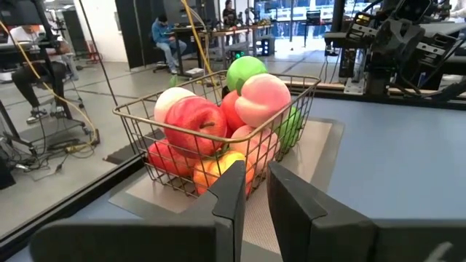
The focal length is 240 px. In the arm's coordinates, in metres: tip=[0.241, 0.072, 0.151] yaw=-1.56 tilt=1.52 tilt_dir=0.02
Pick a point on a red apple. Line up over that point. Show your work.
Red apple: at (235, 122)
Going straight down, the gripper lands: below the picture
Gap right in the picture: about -0.015 m
Gap up in the picture: about 0.250 m
Picture right, in the arm's axes = (cos(yaw), sin(yaw)) = (cos(-1.56), sin(-1.56)) = (0.011, -1.000)
Picture up, in the arm's axes = (-sin(yaw), cos(yaw)) = (1.000, 0.011)
Move = gap right * picture right + gap up * picture up = -0.015 * (0.011, -1.000) + 0.250 * (1.000, 0.011) = (0.250, 0.018) m
New position = tip + move = (0.241, 0.072) + (0.250, 0.018) = (0.491, 0.090) m
Distance to move = sqrt(0.250^2 + 0.018^2) = 0.251 m
Lined up to begin with (within 0.02 m)? 0.251 >= 0.02, so no
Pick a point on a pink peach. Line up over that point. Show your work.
Pink peach: at (266, 95)
Going straight down, the gripper lands: below the picture
Gap right in the picture: about 0.028 m
Gap up in the picture: about 0.213 m
Picture right, in the arm's axes = (cos(yaw), sin(yaw)) = (cos(-1.56), sin(-1.56)) = (0.011, -1.000)
Picture up, in the arm's axes = (-sin(yaw), cos(yaw)) = (1.000, 0.011)
Move = gap right * picture right + gap up * picture up = 0.028 * (0.011, -1.000) + 0.213 * (1.000, 0.011) = (0.213, -0.026) m
New position = tip + move = (0.241, 0.072) + (0.213, -0.026) = (0.454, 0.046) m
Distance to move = sqrt(0.213^2 + (-0.026)^2) = 0.215 m
Lined up to begin with (within 0.02 m)? 0.215 >= 0.02, so no
